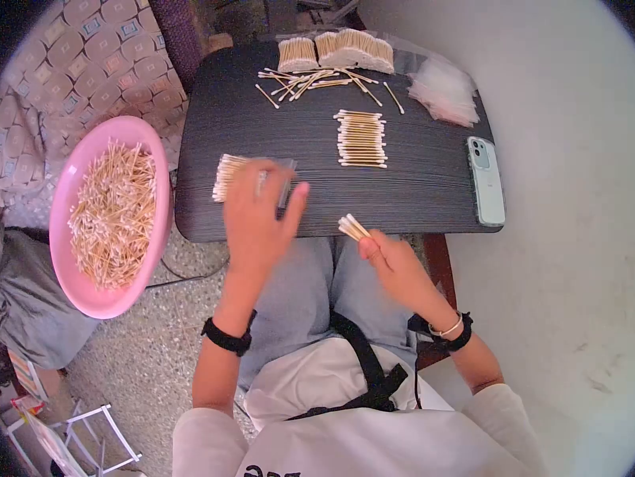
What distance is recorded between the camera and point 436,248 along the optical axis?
769mm

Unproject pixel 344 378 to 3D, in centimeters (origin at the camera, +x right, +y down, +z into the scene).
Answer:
(4.1, 21.8, 33.5)

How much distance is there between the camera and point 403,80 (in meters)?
0.366

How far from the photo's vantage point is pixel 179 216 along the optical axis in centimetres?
33.3

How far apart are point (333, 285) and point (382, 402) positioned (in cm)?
22.6

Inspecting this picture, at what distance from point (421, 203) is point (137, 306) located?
1.014 meters

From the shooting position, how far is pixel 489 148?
14.20 inches

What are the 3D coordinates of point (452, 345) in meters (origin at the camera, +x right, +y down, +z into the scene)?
(0.187, 0.146, 0.276)

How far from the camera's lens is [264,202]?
0.245 metres

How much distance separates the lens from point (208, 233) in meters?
0.328

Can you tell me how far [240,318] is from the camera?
0.264 m

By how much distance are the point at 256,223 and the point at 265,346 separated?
0.793 ft

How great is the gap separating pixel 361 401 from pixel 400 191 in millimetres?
330

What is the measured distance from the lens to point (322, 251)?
39.8 centimetres

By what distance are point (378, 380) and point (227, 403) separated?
238 mm

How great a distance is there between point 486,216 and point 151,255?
53.1 centimetres

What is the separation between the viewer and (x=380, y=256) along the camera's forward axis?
0.284 m

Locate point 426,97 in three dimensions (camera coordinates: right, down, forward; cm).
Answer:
(18.8, -25.4, 34.9)
